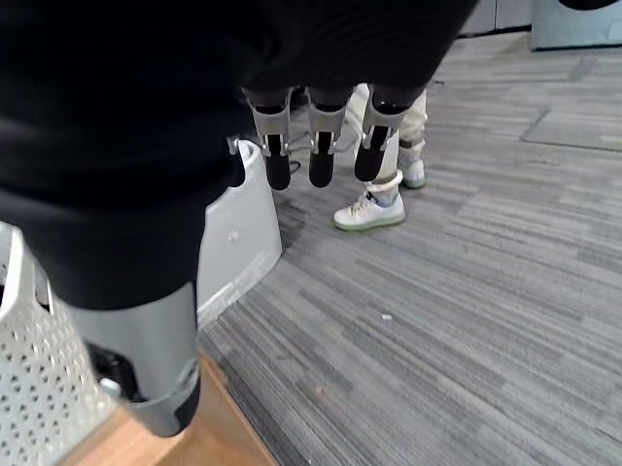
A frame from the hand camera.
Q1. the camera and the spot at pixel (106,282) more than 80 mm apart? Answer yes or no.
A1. No

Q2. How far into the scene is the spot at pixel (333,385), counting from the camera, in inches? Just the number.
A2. 28.0

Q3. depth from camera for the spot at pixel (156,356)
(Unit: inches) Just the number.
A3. 3.3

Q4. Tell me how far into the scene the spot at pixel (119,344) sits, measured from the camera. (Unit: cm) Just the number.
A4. 7.5

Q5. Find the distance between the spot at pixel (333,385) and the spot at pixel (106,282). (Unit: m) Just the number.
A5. 0.733

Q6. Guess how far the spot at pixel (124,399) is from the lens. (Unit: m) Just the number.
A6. 0.089

